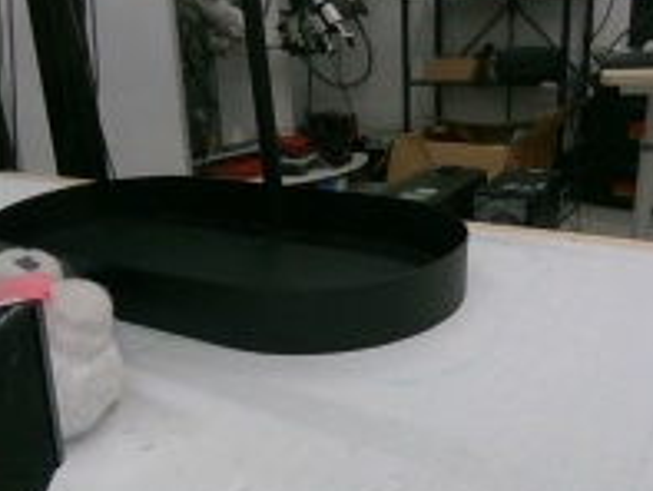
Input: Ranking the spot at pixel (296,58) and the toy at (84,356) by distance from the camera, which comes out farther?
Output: spot at pixel (296,58)
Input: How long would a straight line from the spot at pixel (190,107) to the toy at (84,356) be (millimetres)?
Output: 3039
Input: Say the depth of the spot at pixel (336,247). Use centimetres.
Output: 43.2
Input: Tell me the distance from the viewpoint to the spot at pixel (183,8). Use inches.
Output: 114.7
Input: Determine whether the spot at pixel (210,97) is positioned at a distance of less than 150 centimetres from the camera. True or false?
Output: false
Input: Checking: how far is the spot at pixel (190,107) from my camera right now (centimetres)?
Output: 316.3
